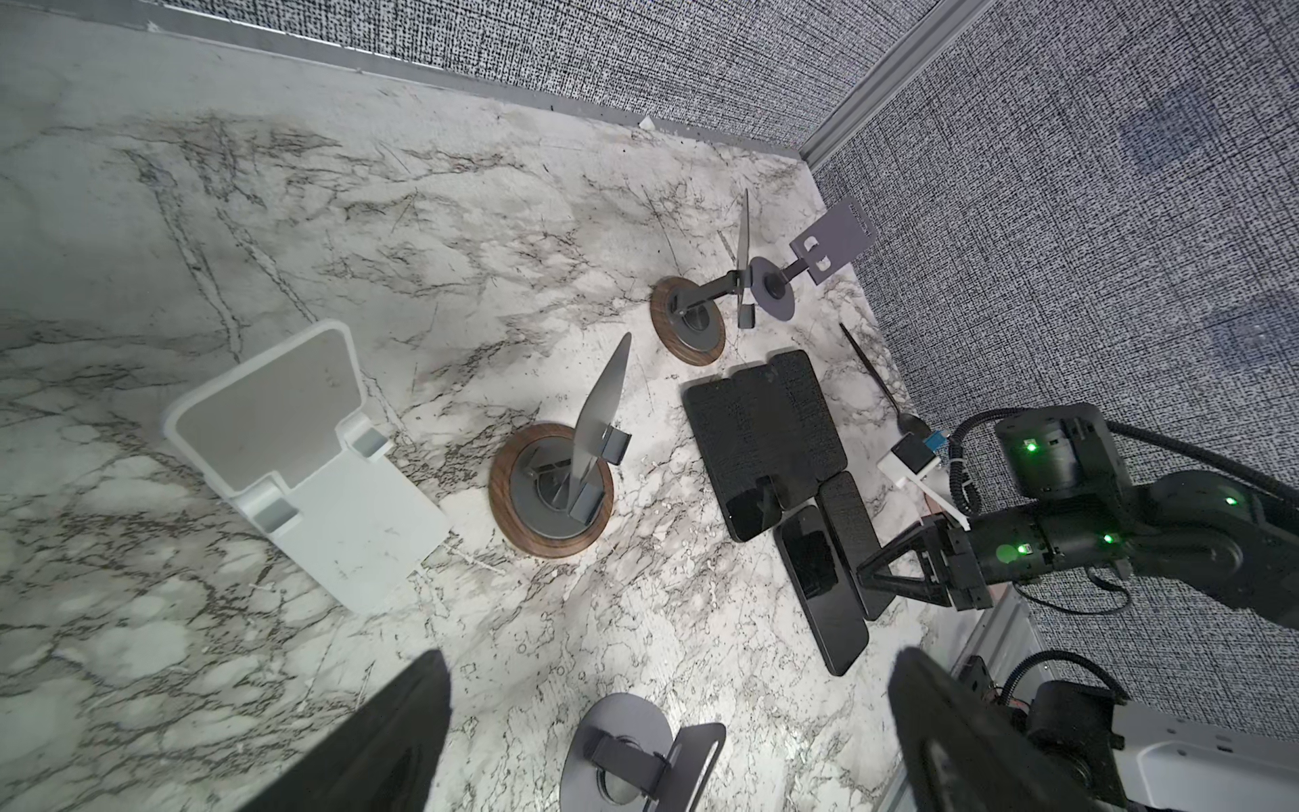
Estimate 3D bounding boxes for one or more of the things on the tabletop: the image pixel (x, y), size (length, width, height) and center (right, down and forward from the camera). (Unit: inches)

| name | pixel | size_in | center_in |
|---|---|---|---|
| white folding phone stand | [284, 436] | [3.7, 2.5, 4.8] | [-5.7, 1.5, 8.8] |

